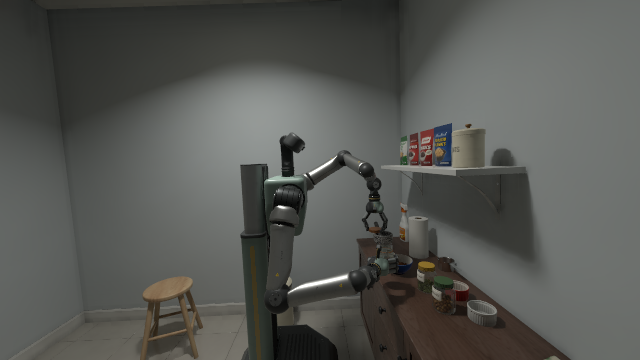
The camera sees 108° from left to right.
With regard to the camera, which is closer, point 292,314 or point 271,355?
point 271,355

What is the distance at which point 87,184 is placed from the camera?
1.90 metres

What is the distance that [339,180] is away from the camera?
194.0 centimetres

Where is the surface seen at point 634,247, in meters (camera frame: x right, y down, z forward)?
(0.710, 0.152, 0.532)

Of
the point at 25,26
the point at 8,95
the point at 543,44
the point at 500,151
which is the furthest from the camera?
the point at 25,26

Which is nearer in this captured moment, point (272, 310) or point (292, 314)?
point (272, 310)

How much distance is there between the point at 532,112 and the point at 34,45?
3007 mm

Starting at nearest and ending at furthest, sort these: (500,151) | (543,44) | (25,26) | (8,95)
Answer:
(543,44)
(500,151)
(8,95)
(25,26)

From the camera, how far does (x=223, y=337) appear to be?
5.693ft

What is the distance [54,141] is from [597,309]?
306.9 cm

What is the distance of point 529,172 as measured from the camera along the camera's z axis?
2.576ft

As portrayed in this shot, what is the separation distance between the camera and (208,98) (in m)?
1.87

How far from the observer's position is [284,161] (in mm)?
1153

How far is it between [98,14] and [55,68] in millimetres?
537

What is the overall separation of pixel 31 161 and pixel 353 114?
2.34 metres

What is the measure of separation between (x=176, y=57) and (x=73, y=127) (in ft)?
3.25

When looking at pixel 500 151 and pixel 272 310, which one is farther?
pixel 500 151

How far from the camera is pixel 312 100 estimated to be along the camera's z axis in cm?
188.8

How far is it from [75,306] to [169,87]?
192.6 centimetres

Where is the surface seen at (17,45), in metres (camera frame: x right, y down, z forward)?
(-2.061, -0.916, 1.607)

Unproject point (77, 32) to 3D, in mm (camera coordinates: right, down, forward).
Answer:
(-1863, -1133, 1812)

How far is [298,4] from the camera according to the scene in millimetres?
1831

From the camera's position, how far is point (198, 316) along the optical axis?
1812 mm
